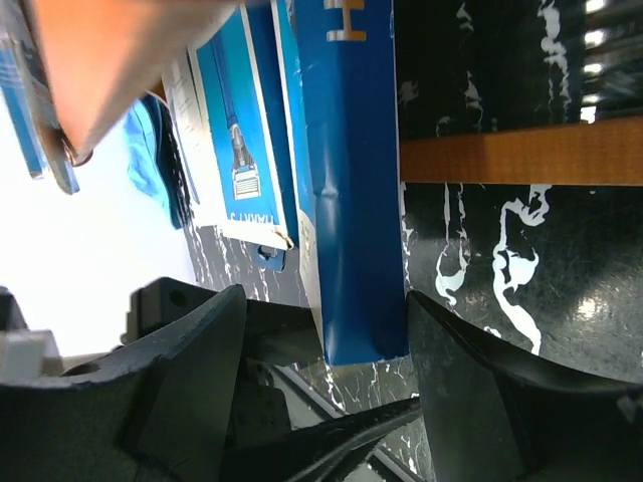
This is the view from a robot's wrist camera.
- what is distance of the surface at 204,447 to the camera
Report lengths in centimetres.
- 10.2 cm from the camera.
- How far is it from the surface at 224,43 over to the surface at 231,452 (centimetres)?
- It's about 23.8 cm.
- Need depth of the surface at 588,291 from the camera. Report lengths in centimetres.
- 16.3 cm or so.
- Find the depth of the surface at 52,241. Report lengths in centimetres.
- The surface at 52,241 sits about 72.5 cm away.
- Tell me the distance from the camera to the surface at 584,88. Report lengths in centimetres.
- It's roughly 14.2 cm from the lens.
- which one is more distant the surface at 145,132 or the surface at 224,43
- The surface at 145,132 sits farther back.
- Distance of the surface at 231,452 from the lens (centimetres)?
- I'd say 14.1 cm.
